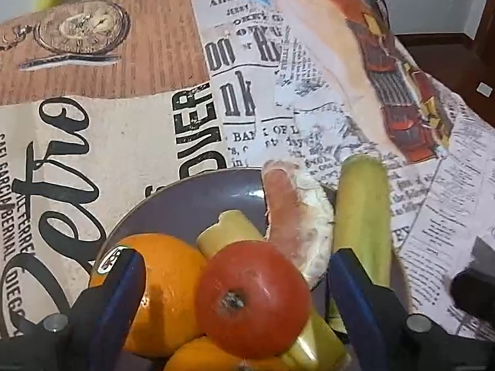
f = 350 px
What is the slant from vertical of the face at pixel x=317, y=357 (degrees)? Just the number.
85
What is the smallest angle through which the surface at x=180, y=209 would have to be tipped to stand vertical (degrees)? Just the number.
80
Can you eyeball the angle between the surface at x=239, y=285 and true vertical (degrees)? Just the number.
73
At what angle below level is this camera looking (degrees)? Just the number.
51
